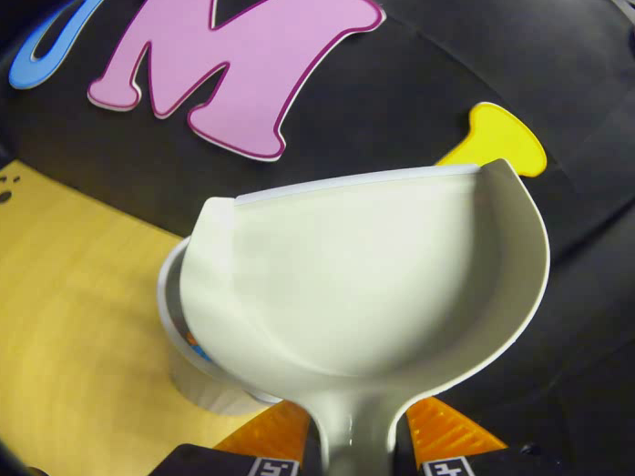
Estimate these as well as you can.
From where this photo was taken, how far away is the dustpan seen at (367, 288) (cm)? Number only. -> 14.7
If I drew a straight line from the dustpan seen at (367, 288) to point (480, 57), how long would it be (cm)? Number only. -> 33.1
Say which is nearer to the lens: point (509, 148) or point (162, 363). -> point (509, 148)
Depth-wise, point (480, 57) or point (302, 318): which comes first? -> point (302, 318)
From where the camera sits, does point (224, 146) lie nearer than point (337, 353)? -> no
